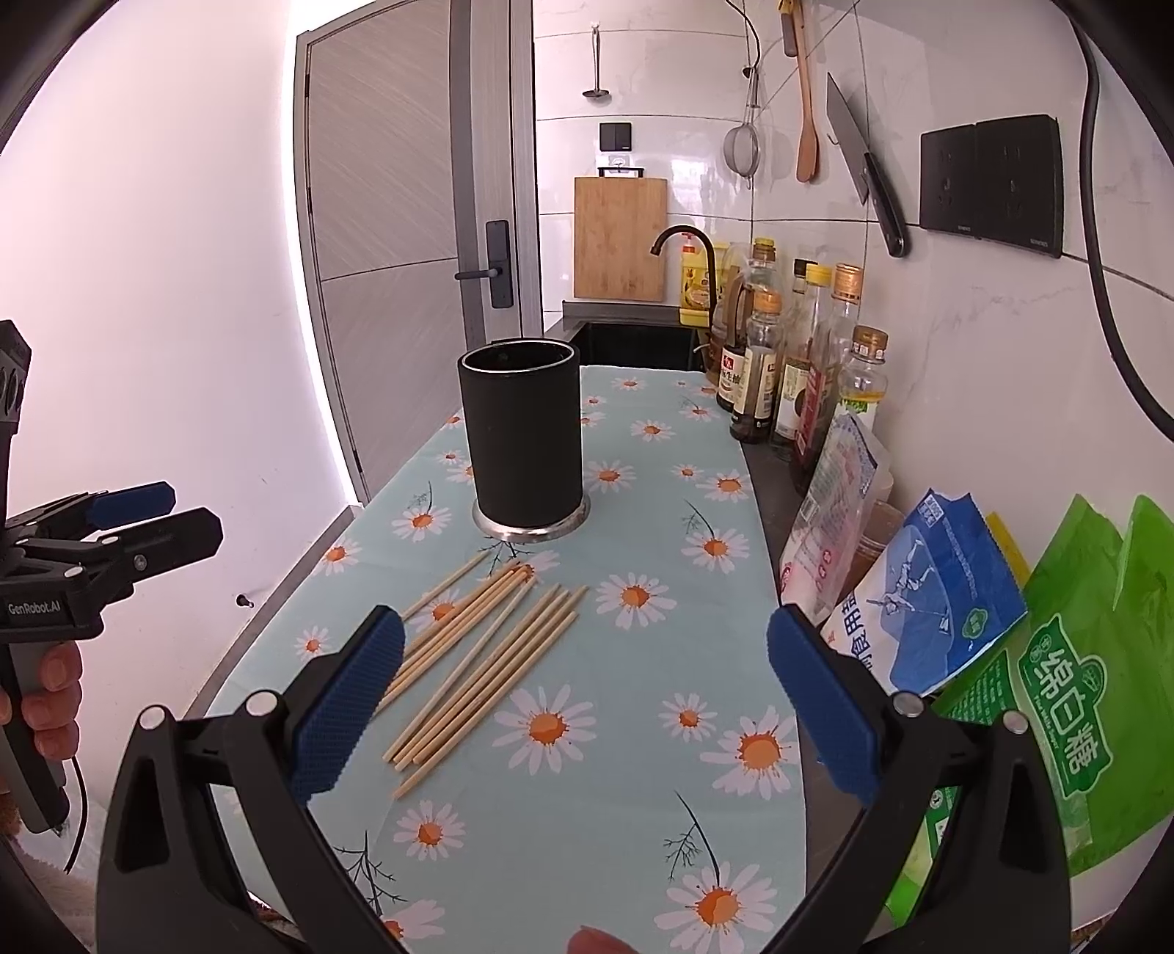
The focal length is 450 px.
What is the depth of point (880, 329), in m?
0.364
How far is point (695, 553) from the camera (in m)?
0.396
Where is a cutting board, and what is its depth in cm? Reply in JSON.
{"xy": [621, 216], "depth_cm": 106.5}
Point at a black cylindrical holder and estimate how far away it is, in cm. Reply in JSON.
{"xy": [519, 389], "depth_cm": 34.6}
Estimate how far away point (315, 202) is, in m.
1.161
